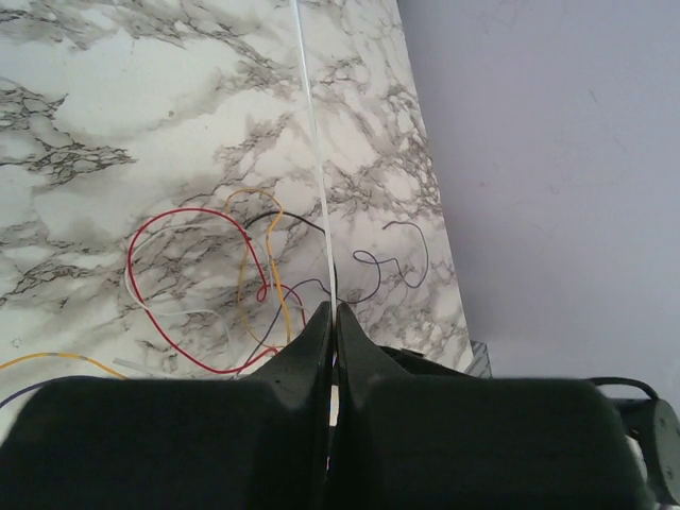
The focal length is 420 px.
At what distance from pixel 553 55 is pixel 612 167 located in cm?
20.9

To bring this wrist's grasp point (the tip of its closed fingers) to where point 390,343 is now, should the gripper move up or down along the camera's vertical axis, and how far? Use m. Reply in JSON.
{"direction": "down", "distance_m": 0.099}

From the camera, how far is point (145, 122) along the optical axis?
0.32 m

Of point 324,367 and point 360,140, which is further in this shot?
point 360,140

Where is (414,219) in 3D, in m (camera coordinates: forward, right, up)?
(0.666, 0.120, 0.059)

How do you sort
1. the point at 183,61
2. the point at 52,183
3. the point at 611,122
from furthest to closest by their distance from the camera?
the point at 611,122
the point at 183,61
the point at 52,183

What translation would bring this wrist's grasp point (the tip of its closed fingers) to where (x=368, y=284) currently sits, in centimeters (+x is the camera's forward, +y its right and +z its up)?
(38.5, 4.3, -1.8)

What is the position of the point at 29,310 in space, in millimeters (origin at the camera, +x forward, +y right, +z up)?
(244, -184, -32)

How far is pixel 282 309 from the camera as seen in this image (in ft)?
1.34

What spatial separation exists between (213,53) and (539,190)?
59.5 centimetres

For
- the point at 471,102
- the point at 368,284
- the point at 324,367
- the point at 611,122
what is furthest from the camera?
the point at 471,102

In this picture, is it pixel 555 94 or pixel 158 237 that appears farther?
pixel 555 94

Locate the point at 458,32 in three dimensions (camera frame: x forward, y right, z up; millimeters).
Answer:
(761, 219, 413)

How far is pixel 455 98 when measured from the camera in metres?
0.79

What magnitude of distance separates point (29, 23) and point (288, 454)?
337 mm

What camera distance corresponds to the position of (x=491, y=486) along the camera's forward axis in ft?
0.10

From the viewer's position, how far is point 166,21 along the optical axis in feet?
1.13

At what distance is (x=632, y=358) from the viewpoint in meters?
0.70

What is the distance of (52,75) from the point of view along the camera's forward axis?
0.27 metres

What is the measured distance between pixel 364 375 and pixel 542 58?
2.568 ft

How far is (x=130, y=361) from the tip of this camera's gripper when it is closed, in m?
0.20

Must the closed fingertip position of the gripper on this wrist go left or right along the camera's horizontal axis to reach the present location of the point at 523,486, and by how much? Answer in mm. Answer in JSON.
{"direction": "right", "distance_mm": 19}

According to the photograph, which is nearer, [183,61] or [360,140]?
[183,61]

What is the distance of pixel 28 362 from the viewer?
0.787ft

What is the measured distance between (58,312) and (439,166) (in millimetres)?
720

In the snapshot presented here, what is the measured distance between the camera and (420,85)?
0.82 m

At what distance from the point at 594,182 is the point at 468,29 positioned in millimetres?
353
